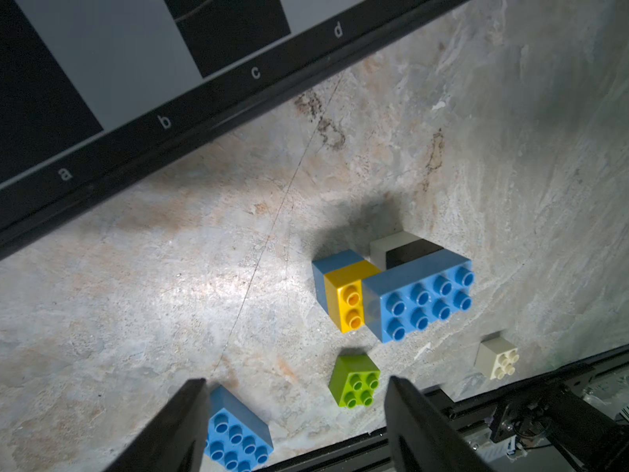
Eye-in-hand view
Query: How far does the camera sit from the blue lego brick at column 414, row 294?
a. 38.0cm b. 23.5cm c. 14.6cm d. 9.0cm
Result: c
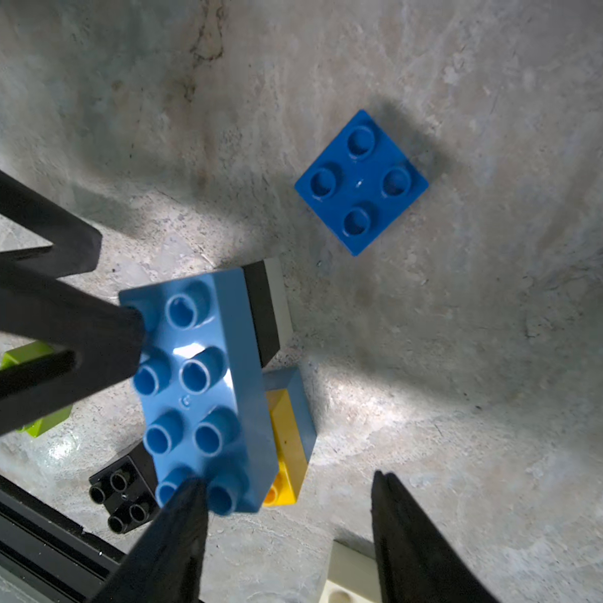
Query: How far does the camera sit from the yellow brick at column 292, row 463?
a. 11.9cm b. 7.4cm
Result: a
